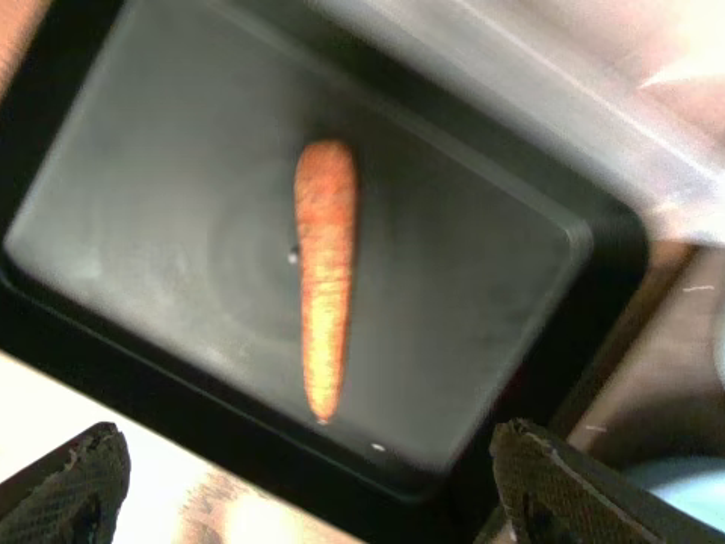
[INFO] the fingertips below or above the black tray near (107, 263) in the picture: below
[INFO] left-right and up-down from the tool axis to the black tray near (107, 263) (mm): left 95; down 27
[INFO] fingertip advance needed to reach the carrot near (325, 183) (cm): 13.4
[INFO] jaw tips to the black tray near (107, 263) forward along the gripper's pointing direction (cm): 14.2
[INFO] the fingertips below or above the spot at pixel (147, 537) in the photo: above
